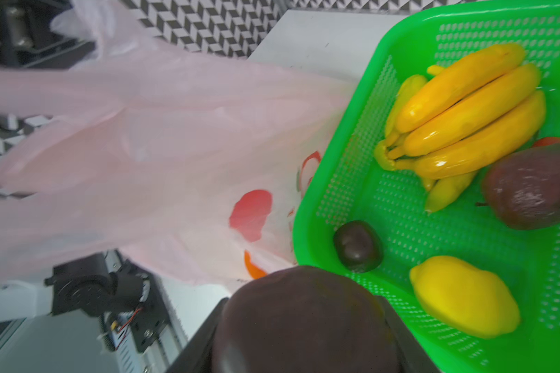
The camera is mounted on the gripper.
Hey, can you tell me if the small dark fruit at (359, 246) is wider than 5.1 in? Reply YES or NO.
NO
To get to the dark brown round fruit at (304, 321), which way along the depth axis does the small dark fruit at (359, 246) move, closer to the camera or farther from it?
closer
